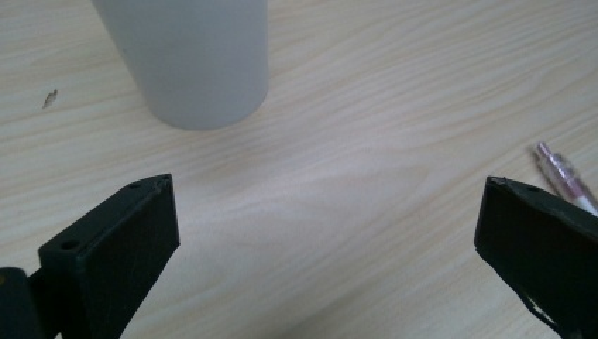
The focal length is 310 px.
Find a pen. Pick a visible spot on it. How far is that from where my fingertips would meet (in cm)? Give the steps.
Where the fingertips would meet: pixel (326, 187), depth ≈ 11.2 cm
Pen: pixel (557, 168), depth ≈ 17.3 cm
Forward = object depth − fingertip depth = 17.3 − 11.2 = 6.1 cm
Right of the fingertips ≈ 13.8 cm
Down from the fingertips ≈ -0.7 cm
Distance = √(forward² + right² + down²) = √(6.1² + 13.8² + (-0.7)²) = 15.1 cm
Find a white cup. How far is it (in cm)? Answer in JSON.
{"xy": [192, 43], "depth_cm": 13.8}
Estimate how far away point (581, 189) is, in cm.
16.4
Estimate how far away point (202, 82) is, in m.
0.156
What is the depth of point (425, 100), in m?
0.208
